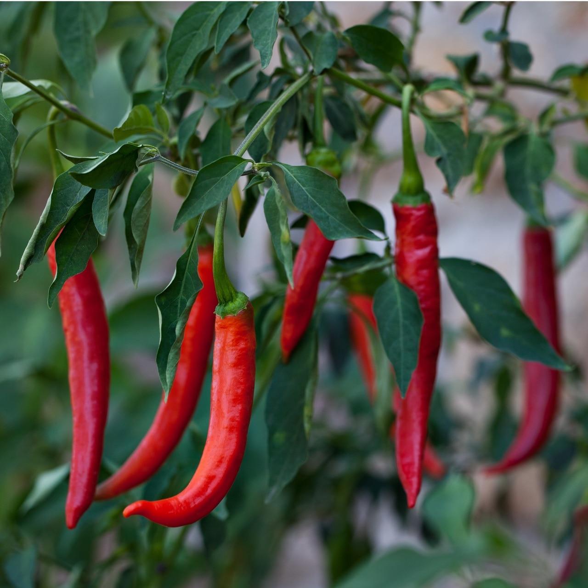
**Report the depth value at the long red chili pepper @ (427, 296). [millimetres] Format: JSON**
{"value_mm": 383}

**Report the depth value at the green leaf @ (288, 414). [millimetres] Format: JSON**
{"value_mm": 389}

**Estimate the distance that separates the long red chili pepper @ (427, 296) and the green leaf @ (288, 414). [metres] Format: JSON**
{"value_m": 0.063}

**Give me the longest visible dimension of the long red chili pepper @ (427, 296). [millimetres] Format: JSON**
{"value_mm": 143}

